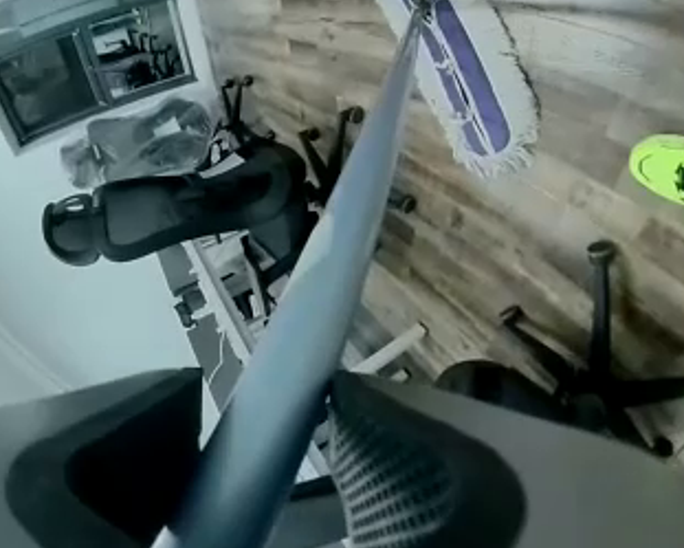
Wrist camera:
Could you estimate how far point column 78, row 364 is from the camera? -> roughly 3258 mm
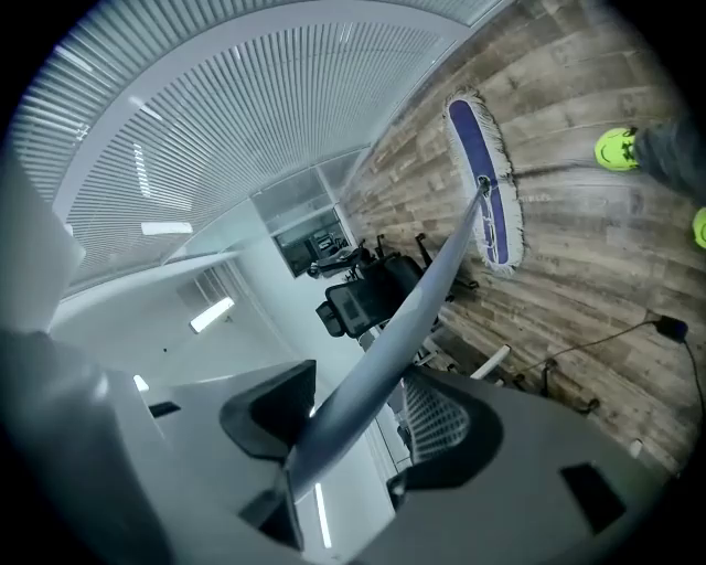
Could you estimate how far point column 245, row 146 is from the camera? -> roughly 632 mm
